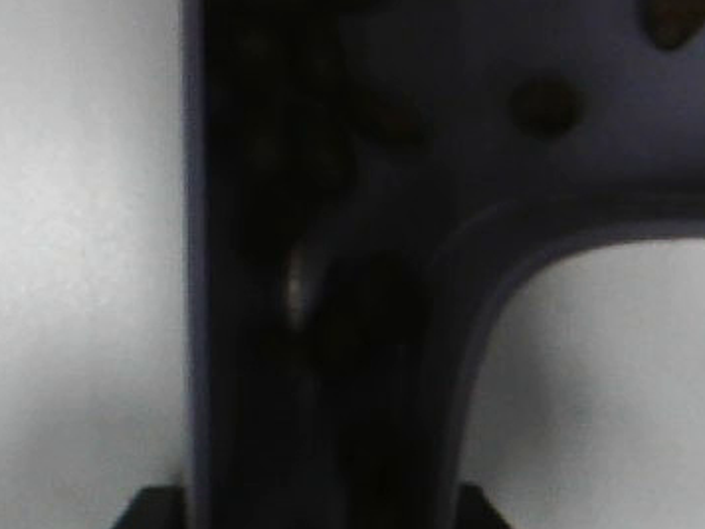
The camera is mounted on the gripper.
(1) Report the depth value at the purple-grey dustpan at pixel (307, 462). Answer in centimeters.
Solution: 12.0 cm
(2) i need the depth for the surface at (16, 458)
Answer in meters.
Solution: 0.117 m
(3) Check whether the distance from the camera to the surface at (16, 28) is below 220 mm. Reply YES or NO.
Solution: YES
